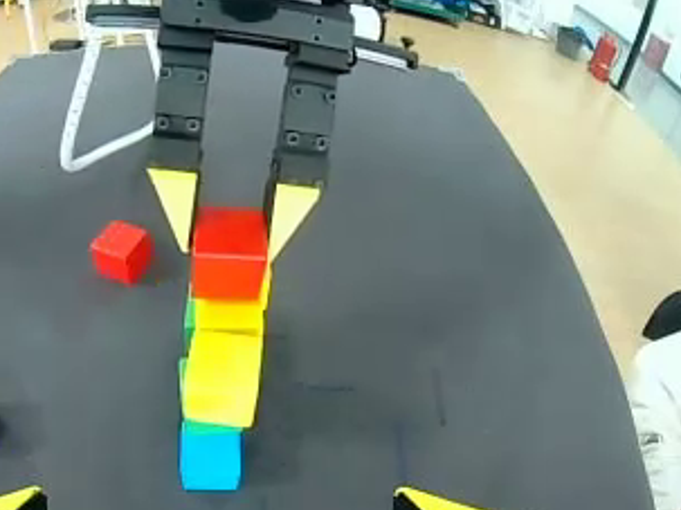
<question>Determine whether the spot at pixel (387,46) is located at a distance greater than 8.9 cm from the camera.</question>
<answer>Yes</answer>
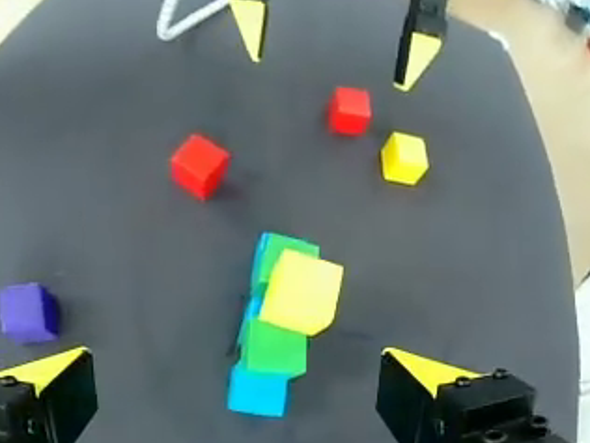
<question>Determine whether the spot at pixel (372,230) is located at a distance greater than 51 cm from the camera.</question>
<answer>No</answer>
